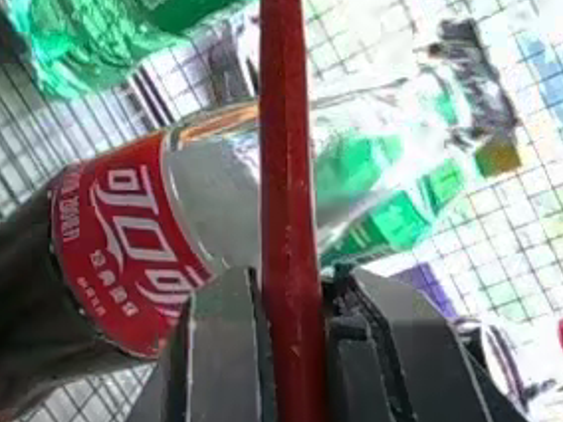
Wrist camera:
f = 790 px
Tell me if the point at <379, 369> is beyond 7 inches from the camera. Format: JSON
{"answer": false}

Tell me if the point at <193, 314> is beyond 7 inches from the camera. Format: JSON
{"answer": false}

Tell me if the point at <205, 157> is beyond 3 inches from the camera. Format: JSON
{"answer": true}

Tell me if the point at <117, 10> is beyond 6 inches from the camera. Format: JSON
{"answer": true}

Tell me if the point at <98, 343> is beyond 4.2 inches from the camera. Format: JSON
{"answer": true}

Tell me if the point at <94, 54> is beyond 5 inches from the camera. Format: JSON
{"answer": true}

